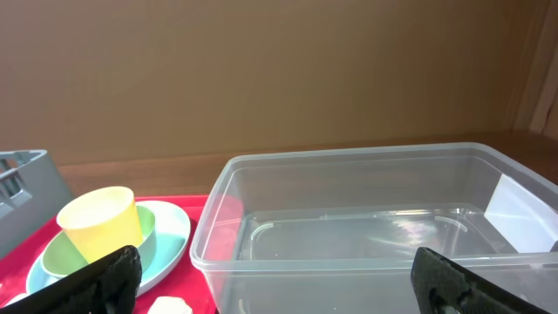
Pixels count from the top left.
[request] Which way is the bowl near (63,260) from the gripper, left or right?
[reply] Left
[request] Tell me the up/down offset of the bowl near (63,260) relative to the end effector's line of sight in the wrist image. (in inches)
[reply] Down 6.2 inches
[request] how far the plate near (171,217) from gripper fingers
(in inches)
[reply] 13.4 inches
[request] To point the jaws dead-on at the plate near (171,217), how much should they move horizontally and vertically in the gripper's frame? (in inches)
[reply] Left 5.9 inches, then down 6.8 inches
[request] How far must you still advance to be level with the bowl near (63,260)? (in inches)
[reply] 6.1 inches
